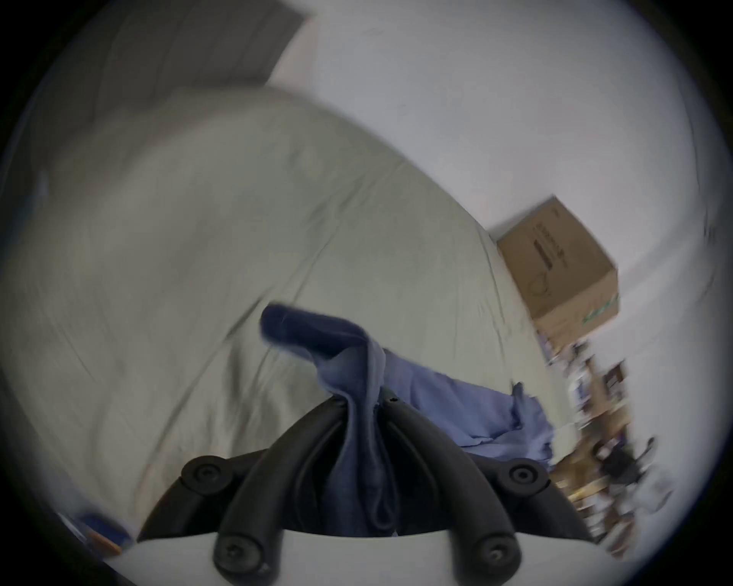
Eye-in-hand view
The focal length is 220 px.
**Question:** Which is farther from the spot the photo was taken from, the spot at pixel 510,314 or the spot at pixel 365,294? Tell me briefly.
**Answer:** I'd go with the spot at pixel 510,314.

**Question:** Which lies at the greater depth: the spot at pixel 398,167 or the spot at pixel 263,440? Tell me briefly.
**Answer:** It would be the spot at pixel 398,167.

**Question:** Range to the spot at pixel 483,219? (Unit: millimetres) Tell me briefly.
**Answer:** It's roughly 1072 millimetres from the lens.

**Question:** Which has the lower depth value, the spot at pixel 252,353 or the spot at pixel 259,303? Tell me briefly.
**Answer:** The nearer one is the spot at pixel 252,353.

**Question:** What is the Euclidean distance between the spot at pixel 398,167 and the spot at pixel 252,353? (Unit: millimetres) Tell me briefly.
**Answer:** Roughly 822 millimetres.

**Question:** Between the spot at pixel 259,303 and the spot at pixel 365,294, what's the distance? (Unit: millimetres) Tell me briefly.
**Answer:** Best guess: 139 millimetres.

